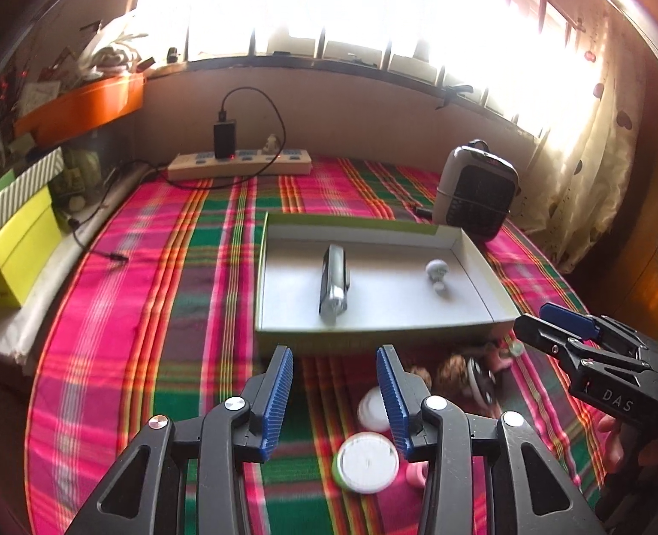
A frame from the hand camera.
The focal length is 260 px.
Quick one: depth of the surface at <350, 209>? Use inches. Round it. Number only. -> 14
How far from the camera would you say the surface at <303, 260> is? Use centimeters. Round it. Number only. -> 27
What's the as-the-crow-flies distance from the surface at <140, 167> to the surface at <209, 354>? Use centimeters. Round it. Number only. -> 49
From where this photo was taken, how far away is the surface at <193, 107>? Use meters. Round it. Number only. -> 0.41
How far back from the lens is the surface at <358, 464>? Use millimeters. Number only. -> 109
